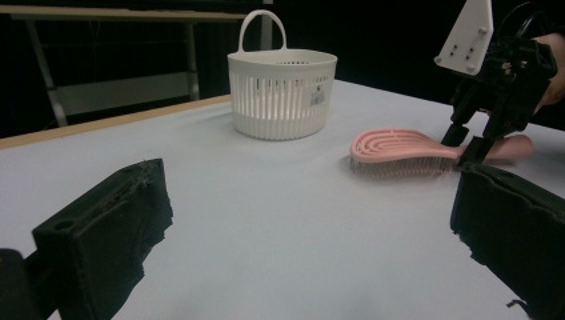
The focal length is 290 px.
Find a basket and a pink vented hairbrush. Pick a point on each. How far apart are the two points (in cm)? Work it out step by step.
Basket: pixel (281, 79), depth ≈ 34.7 cm
Pink vented hairbrush: pixel (391, 152), depth ≈ 31.3 cm
Offset in the image plane ≈ 14.8 cm
Depth offset = 34.7 − 31.3 = 3.4 cm
Straight-line distance = √(offset in the image plane² + depth offset²) = √(14.8² + 3.4²) = 15.2 cm
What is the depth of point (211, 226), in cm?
23.7
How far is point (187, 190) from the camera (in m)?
0.280
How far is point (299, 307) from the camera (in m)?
0.176
